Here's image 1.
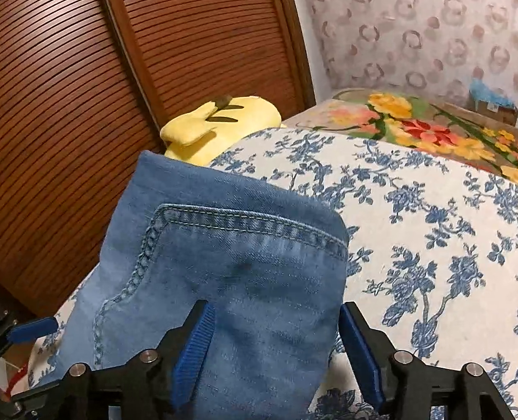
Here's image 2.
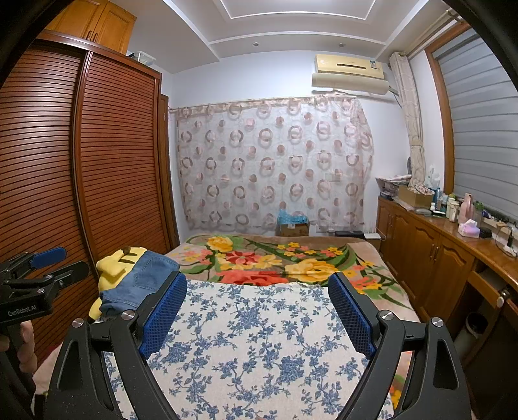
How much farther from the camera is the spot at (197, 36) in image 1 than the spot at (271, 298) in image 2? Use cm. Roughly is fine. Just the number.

19

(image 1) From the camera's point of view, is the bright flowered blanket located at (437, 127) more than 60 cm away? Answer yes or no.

yes

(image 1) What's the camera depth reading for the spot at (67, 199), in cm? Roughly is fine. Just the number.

57

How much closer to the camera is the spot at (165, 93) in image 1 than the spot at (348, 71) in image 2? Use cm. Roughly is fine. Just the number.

77

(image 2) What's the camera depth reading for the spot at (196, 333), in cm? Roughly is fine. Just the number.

39

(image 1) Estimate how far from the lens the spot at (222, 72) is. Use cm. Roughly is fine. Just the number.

82

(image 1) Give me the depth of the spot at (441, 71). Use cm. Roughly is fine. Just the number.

125

